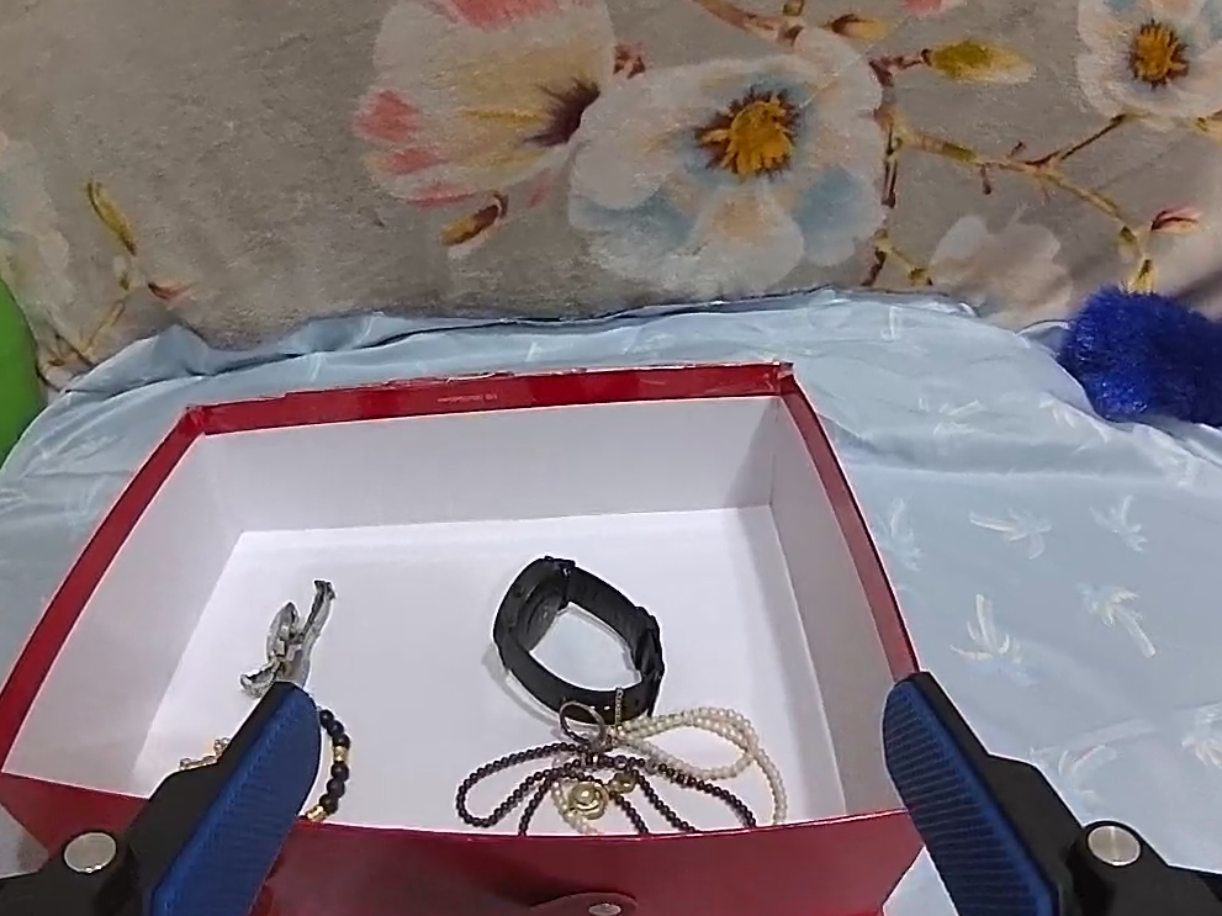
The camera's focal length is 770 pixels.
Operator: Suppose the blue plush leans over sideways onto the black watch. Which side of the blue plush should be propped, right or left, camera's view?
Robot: left
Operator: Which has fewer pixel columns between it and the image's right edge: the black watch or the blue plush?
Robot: the blue plush
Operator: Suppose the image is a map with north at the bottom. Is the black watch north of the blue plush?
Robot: yes
